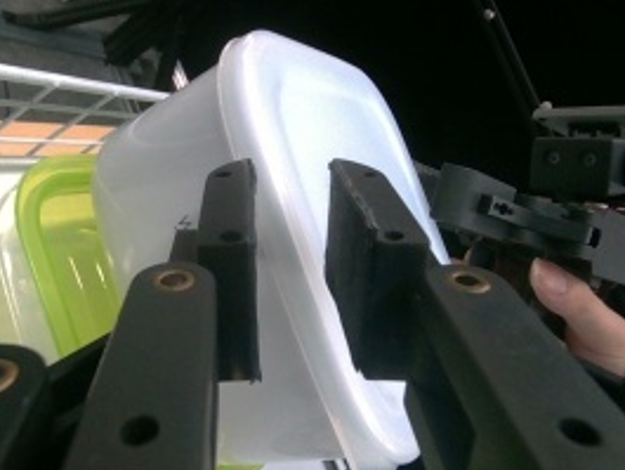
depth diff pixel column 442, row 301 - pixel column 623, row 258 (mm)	-171
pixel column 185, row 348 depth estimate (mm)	60
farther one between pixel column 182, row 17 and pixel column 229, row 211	pixel column 182, row 17
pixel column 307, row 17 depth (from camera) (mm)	1324
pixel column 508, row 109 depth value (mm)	1294
